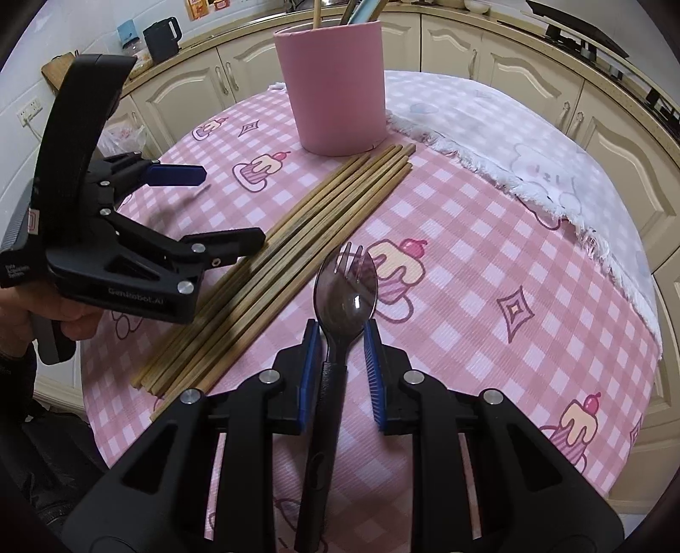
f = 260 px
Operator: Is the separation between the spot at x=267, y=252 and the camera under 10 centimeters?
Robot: no
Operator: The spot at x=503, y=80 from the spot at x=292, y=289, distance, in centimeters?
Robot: around 87.5 centimeters
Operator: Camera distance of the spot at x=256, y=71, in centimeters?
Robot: around 81.9 centimeters
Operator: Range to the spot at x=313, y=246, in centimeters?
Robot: around 15.5 centimeters
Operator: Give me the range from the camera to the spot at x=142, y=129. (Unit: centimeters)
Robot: around 76.6 centimeters
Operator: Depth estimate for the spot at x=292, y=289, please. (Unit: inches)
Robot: around 5.6 inches
